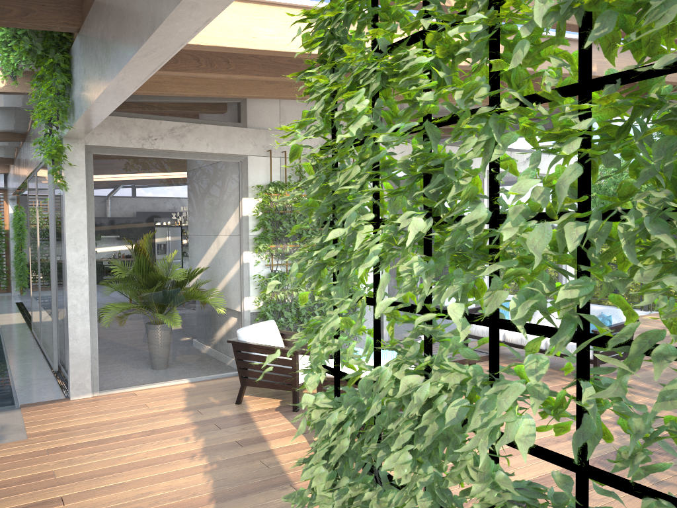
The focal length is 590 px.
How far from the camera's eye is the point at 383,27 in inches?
54.5

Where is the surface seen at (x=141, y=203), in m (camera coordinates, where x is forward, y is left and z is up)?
(6.47, 2.18, 0.56)

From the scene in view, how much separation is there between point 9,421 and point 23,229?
12221 mm

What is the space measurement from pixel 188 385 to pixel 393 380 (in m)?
5.71

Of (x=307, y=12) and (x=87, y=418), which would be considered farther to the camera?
(x=87, y=418)

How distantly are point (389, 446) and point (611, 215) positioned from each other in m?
0.71

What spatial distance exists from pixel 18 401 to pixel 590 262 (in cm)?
662

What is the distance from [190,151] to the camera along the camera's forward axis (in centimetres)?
668

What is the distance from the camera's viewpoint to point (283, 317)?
7197mm

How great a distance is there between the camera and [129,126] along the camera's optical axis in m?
6.32

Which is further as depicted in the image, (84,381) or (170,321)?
(170,321)

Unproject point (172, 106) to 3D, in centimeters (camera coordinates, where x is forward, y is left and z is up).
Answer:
(662, 187, 167)

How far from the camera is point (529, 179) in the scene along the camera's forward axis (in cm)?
89

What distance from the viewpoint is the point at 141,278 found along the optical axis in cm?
649

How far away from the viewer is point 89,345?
20.3 feet

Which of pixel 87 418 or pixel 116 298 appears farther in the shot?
pixel 116 298

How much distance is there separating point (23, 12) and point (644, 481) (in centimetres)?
576

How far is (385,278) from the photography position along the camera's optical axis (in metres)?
1.29

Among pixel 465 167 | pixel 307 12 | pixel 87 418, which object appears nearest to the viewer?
pixel 465 167

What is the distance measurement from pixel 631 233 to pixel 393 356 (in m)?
3.76

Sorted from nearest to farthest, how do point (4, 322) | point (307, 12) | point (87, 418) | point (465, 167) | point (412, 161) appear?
point (465, 167)
point (412, 161)
point (307, 12)
point (87, 418)
point (4, 322)

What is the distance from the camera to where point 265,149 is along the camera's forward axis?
7.16m

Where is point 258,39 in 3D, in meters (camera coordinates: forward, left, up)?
(4.68, 0.64, 1.71)
